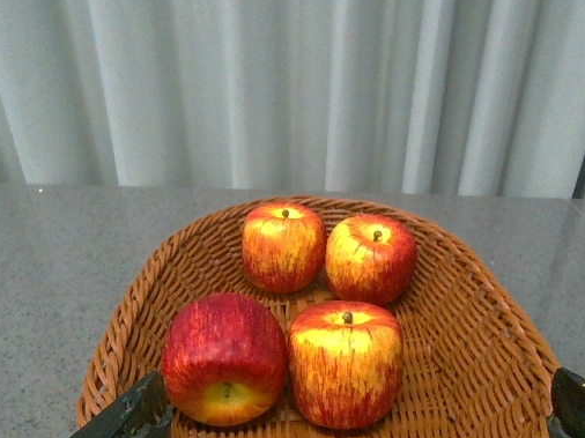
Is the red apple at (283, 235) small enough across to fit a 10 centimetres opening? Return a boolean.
True
